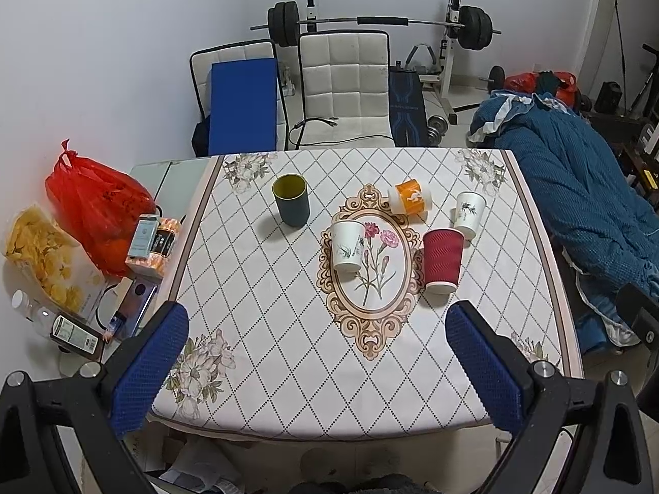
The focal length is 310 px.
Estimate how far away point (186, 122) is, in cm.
128.2
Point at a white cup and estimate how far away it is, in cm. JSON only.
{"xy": [347, 246], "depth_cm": 59.5}
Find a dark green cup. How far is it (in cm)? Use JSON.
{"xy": [291, 200], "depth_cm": 62.4}
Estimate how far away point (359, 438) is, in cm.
42.9
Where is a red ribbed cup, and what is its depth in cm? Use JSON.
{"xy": [441, 260], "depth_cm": 54.8}
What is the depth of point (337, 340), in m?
0.538
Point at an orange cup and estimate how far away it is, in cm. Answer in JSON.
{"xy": [409, 196], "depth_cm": 64.9}
